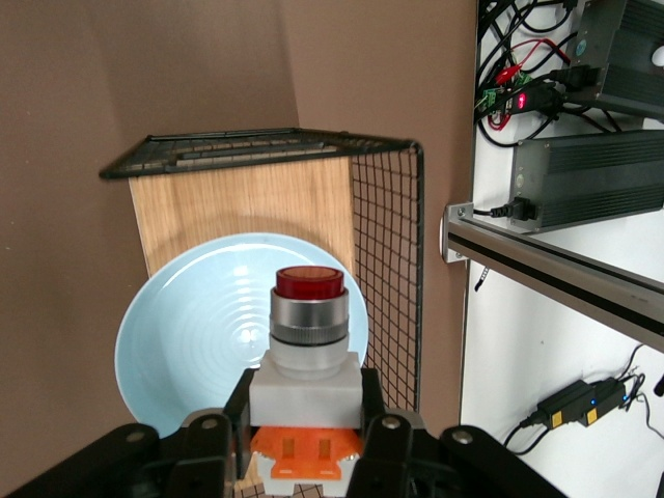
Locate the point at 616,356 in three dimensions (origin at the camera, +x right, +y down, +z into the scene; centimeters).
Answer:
(54.9, 20.1, 77.7)

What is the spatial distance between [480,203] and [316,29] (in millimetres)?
311

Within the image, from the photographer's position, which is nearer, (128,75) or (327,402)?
(327,402)

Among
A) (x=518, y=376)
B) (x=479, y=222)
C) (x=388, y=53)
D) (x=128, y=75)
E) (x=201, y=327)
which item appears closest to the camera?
(x=201, y=327)

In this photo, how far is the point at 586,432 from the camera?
81.9cm

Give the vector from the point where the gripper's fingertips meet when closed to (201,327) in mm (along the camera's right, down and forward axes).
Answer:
(-87, -8, 130)

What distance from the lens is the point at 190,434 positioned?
0.112m

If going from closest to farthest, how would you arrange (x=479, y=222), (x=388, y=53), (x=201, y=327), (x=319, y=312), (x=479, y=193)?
1. (x=319, y=312)
2. (x=201, y=327)
3. (x=388, y=53)
4. (x=479, y=222)
5. (x=479, y=193)

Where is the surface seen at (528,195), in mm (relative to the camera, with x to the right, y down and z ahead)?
(261, -78, 540)

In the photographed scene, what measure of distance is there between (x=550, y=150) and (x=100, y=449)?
54.9 cm

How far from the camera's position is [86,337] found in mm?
425

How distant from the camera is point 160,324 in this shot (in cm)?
27.9

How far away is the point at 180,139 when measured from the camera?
396 millimetres

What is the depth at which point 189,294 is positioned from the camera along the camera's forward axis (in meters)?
0.281

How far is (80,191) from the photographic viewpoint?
38.3 centimetres

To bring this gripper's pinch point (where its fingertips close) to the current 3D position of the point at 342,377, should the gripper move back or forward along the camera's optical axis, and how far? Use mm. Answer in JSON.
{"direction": "back", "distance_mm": 28}

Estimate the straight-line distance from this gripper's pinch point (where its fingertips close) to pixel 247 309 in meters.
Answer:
0.150

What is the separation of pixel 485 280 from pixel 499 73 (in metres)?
0.284

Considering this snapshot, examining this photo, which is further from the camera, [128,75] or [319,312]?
[128,75]

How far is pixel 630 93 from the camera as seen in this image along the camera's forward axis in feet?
1.669

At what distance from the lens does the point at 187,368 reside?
30.0cm

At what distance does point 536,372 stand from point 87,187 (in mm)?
729

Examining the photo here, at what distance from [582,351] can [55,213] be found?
2.731 feet

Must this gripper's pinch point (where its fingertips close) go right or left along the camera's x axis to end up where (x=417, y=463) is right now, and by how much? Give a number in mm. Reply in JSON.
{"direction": "right", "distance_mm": 32}

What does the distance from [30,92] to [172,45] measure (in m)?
0.129

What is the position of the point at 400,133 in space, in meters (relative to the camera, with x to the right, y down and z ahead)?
(0.079, -0.144, 0.480)

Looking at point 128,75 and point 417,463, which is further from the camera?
point 128,75
